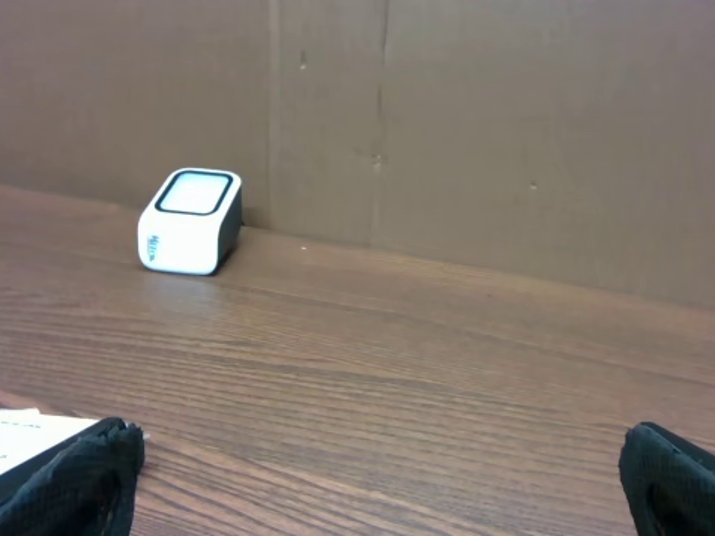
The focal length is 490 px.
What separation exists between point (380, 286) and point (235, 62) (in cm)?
34.0

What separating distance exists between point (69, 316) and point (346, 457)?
0.309 m

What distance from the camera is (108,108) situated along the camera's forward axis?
71.1cm

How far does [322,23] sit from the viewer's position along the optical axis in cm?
57.3

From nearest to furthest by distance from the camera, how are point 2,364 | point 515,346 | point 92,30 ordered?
point 2,364 < point 515,346 < point 92,30

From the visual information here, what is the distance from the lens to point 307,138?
636 millimetres

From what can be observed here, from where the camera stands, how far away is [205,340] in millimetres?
450

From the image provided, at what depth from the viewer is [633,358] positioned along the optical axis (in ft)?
1.516

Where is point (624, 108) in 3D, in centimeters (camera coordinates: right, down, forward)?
(29.3, -17.5, 51.1)

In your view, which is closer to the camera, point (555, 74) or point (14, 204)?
point (555, 74)

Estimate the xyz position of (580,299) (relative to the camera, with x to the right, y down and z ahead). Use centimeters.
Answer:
(27.0, 3.8, 57.0)

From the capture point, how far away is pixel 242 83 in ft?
2.079

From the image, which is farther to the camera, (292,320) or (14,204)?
(14,204)

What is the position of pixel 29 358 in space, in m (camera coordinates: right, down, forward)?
(-0.268, 0.074, 0.415)

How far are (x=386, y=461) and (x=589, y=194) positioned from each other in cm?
40.5

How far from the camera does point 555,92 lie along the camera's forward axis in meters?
0.526

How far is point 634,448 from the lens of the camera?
0.089m

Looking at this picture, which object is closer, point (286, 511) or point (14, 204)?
point (286, 511)

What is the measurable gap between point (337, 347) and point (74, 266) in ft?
1.086

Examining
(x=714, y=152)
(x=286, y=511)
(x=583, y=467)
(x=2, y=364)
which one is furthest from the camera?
(x=714, y=152)

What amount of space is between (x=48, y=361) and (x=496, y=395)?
36.9 cm

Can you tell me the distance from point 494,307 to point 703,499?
18.88 inches

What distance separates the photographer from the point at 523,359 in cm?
45.0
